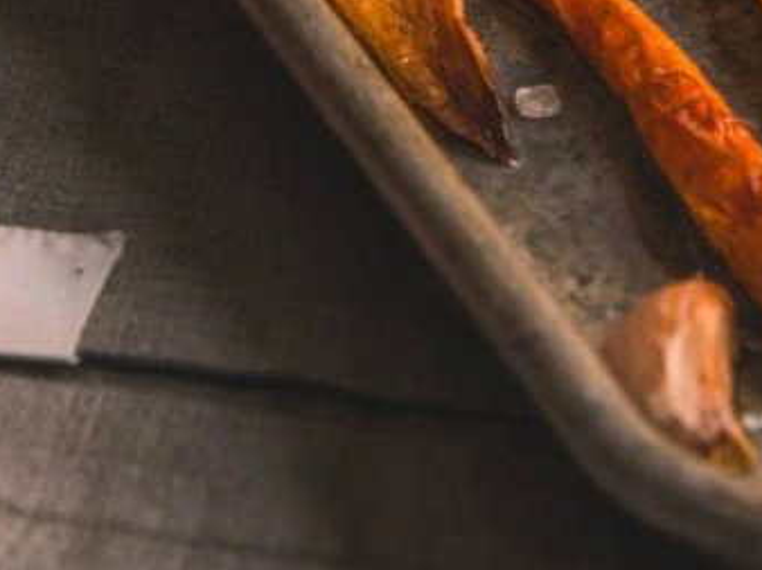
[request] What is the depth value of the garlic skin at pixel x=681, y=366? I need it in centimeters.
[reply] 55.7 cm
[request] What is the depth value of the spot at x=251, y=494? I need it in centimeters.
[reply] 57.3 cm
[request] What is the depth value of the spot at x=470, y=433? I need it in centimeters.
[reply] 58.3 cm
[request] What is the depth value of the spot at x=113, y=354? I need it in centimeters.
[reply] 59.3 cm
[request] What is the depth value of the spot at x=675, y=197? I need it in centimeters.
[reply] 60.7 cm
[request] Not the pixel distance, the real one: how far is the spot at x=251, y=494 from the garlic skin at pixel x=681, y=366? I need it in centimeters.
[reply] 6.1 cm
